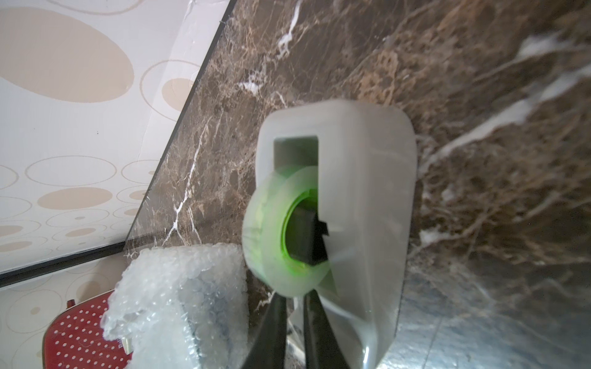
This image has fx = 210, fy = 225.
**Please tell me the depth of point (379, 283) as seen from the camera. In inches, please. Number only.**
3.2

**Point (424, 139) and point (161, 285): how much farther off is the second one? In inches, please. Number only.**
1.8

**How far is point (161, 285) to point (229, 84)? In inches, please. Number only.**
6.1

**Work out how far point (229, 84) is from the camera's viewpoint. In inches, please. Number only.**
7.3

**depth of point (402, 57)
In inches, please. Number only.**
3.6

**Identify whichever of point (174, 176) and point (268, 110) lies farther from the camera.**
point (174, 176)

